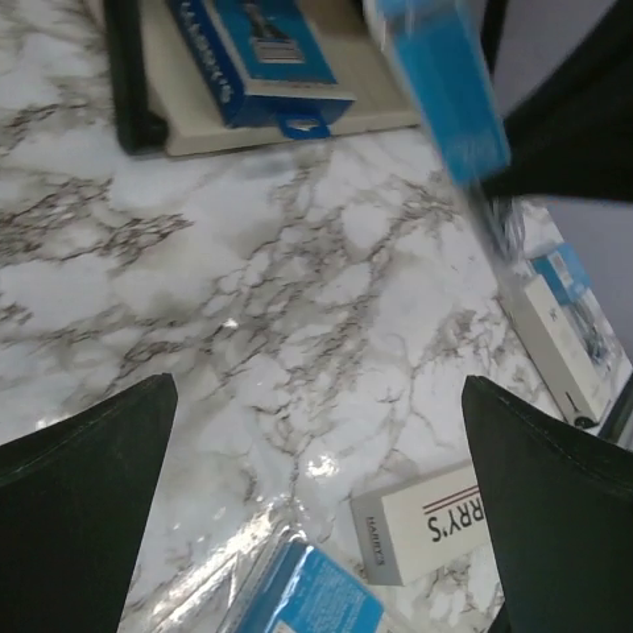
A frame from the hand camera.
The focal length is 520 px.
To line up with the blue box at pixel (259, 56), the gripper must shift left.
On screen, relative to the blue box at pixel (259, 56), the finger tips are lower.
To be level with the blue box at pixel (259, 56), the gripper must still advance 0.300 m.
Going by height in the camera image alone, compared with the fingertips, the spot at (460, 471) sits lower.
